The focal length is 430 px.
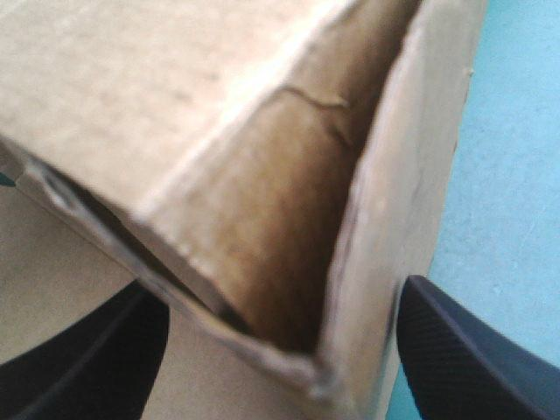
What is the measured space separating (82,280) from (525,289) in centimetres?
24.0

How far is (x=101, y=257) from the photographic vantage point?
26.5cm

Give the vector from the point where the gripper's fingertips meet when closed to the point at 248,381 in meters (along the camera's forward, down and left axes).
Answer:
(0.093, 0.063, 0.016)

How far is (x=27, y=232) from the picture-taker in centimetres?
28.5

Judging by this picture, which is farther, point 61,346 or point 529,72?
point 529,72

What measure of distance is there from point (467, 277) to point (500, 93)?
0.116 meters

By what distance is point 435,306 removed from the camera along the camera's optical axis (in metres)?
0.099

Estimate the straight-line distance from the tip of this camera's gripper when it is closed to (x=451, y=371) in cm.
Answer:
4.7

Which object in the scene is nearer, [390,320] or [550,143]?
[390,320]

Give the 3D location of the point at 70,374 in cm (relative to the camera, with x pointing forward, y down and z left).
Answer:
(7.0, 3.0, 3.4)

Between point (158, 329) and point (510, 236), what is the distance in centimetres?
18.2

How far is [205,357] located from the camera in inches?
8.91

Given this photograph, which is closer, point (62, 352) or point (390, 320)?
point (62, 352)

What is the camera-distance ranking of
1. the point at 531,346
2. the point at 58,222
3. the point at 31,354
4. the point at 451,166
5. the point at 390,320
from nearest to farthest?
the point at 31,354, the point at 390,320, the point at 531,346, the point at 451,166, the point at 58,222

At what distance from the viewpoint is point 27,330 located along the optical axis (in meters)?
0.254

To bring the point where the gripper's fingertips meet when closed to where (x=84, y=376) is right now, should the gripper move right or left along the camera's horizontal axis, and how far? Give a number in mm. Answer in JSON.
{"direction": "left", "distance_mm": 34}

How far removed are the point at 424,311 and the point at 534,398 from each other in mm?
37

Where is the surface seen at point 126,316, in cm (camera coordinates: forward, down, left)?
(9.3, 2.7, 3.2)

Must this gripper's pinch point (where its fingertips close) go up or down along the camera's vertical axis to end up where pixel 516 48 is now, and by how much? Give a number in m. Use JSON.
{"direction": "up", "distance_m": 0.119}

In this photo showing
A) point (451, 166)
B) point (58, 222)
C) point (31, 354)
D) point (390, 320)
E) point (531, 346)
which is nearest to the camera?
point (31, 354)

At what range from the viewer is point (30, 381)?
2.68 inches

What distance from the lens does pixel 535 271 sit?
0.209m

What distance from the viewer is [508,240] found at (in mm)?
219

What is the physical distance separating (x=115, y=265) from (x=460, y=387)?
8.70 inches

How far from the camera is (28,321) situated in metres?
0.256

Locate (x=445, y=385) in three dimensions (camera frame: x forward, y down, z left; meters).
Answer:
(0.092, 0.042, -0.035)

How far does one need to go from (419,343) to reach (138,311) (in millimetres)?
67
